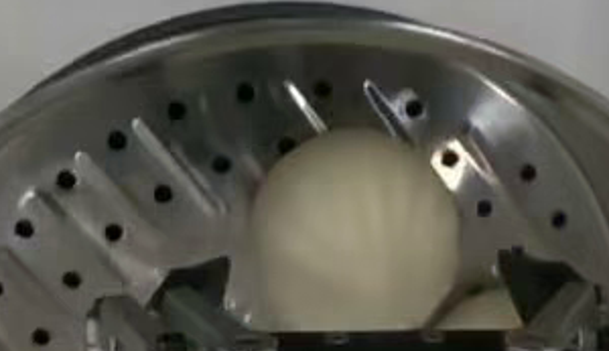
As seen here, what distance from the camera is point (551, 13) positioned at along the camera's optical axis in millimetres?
393

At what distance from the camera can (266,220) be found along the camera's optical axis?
0.786ft

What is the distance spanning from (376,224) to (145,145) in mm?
87

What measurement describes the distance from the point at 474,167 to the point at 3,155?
0.169 m

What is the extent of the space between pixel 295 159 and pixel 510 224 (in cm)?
9.3

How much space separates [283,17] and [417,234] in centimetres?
8.9

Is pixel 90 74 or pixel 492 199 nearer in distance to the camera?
pixel 90 74

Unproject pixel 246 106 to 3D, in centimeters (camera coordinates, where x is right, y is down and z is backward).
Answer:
(-2.0, -2.5, -23.9)

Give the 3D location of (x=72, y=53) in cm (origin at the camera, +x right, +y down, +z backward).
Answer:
(-12.7, -6.7, -36.8)

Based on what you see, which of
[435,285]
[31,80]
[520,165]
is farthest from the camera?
[31,80]

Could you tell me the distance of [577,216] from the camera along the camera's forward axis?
0.870ft

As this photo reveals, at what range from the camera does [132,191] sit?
0.243 m

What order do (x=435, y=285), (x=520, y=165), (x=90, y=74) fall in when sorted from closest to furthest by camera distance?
(x=90, y=74)
(x=435, y=285)
(x=520, y=165)

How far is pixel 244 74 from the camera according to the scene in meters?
0.236

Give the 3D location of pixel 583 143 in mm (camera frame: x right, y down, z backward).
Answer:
(105, -12, -245)

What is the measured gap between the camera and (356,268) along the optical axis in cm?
24.0

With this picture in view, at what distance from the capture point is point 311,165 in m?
0.228

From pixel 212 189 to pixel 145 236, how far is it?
3.0 centimetres

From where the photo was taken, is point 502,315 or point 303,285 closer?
point 303,285

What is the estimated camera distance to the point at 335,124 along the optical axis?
0.245 metres

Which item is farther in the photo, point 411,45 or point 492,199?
point 492,199

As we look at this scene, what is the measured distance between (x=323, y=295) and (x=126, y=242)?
2.90 inches

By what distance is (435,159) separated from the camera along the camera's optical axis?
0.253 meters
